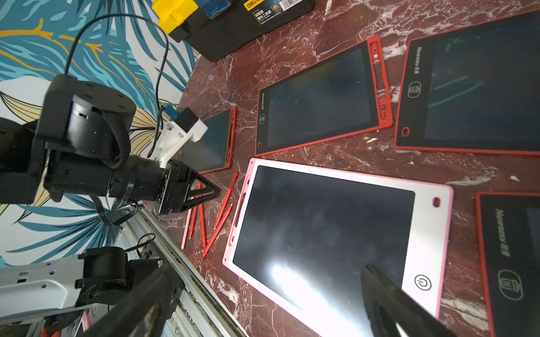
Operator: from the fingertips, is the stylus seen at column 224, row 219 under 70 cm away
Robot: yes
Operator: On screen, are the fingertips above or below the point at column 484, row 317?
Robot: above
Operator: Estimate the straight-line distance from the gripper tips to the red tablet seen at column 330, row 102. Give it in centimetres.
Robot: around 27.1 cm
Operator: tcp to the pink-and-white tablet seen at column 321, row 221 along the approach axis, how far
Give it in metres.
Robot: around 0.138 m
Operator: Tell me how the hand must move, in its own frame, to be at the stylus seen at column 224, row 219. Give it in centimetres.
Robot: left 8.3 cm, then down 16.4 cm, then forward 22.3 cm
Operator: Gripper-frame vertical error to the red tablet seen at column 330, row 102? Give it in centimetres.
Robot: up 3.8 cm
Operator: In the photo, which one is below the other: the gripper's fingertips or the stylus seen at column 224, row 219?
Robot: the gripper's fingertips
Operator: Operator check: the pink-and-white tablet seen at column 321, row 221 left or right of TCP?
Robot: right
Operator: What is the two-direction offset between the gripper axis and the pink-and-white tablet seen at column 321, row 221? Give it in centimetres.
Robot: right 7.5 cm, then down 9.2 cm
